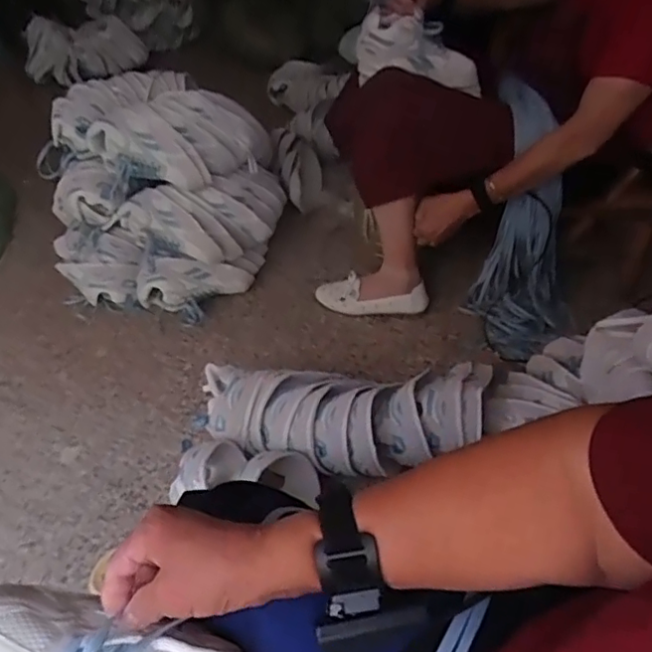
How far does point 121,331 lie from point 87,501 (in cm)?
40.1

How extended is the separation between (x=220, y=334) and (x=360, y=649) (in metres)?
0.902

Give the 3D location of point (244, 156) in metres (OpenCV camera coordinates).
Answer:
(-0.181, -0.373, 1.306)

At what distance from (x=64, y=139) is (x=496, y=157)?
88.2 centimetres

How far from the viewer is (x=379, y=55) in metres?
1.068

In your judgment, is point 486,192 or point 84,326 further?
point 84,326

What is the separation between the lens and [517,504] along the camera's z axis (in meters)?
0.323

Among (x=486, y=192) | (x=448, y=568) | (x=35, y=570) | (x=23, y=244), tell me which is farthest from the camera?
(x=23, y=244)

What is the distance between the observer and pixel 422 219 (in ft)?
3.607

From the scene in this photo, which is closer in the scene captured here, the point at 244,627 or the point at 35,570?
the point at 244,627

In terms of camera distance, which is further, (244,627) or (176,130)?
(176,130)

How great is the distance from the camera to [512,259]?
1.139m

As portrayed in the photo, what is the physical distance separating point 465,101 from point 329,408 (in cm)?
57.8

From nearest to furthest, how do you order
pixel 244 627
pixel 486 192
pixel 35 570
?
pixel 244 627, pixel 35 570, pixel 486 192

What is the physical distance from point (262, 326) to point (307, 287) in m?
0.189

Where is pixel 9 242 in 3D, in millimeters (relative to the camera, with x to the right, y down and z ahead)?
(-832, -221, 1559)

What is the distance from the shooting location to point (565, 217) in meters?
1.074

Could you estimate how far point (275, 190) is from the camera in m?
1.398

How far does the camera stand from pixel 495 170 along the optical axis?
103.1cm

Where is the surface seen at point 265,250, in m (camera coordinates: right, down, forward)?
(-0.141, -0.176, 1.392)

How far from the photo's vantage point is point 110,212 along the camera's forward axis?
1.258m

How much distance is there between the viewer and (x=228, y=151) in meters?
1.268

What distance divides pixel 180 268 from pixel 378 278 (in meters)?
0.415
